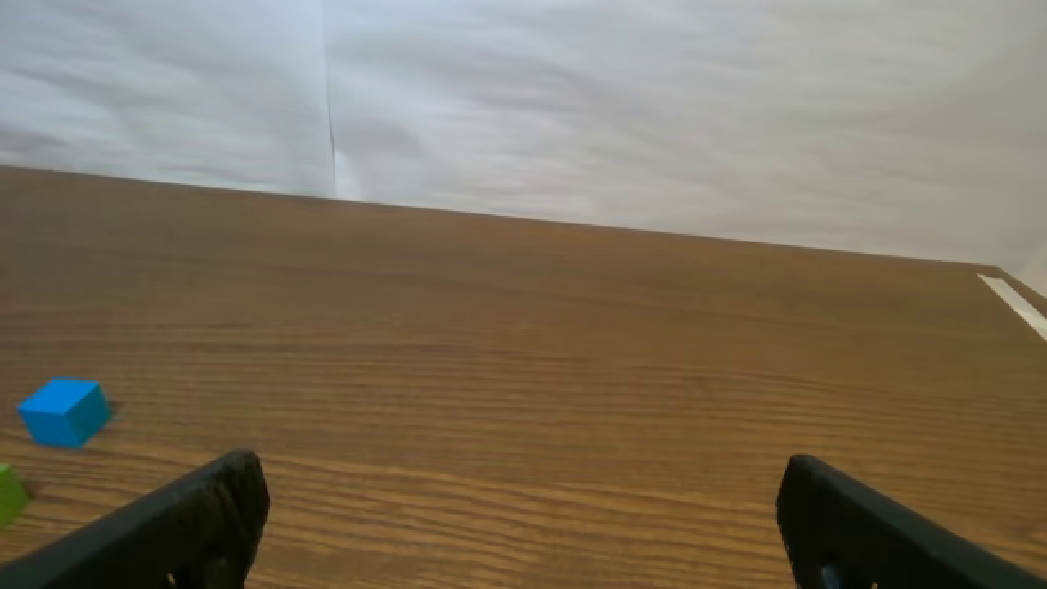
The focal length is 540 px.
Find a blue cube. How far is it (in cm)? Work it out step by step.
Pixel: (62, 411)
Opposite edges: (45, 385), (87, 439)
Span in pixels = √((87 − 45)² + (439 − 385)²) = 68 px
Physical span ≈ 3.9 cm
Depth = focal length × physical span ÷ span in pixels = 540 × 3.9 ÷ 68 = 31.0 cm
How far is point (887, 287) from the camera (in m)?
0.571
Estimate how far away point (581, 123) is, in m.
0.581
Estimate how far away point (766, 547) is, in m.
0.286
